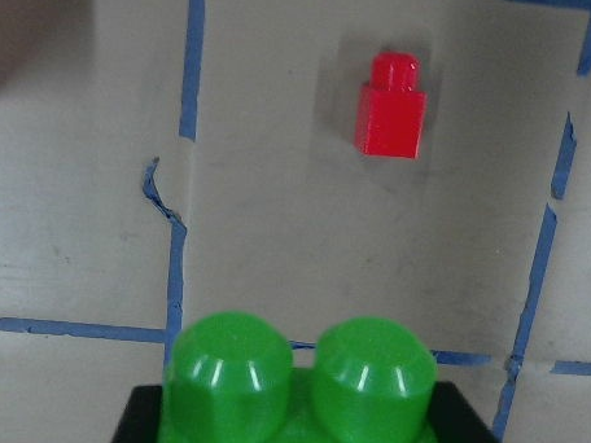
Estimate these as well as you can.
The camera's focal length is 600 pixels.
Input: How much does the red block measure along its longest side?
Output: Tip to tip, the red block measures about 5.7cm.
Input: How wide is the red block, for grasping purposes?
Output: The width across the red block works out to 3.8cm.
Input: Along the viewing direction, how far away is the red block?
Output: The z-distance from the camera to the red block is 33.5cm.
